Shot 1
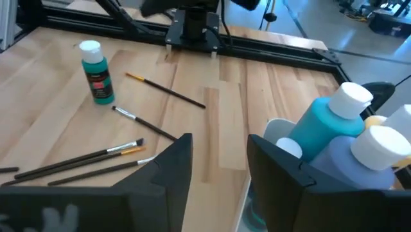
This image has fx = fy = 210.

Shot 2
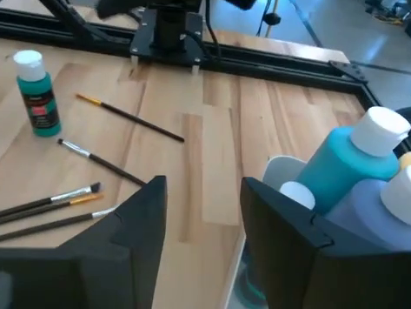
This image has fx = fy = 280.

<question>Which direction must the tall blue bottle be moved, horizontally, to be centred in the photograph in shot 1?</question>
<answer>left</answer>
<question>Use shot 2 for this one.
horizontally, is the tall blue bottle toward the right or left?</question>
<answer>right</answer>
